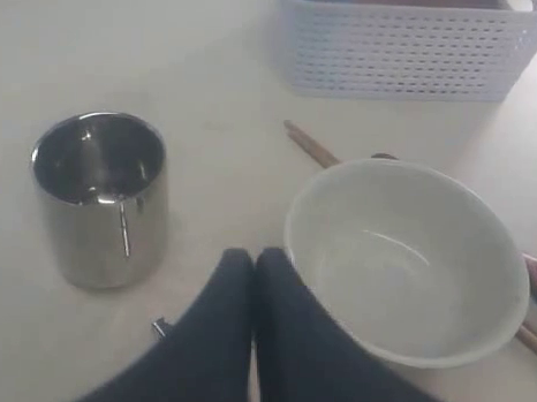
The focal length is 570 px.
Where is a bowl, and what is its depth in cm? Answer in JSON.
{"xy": [396, 249], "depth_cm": 35.2}
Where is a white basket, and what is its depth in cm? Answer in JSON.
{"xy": [358, 51], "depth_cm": 43.2}
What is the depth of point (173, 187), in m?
0.388
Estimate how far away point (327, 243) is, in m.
0.343
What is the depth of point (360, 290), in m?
0.334
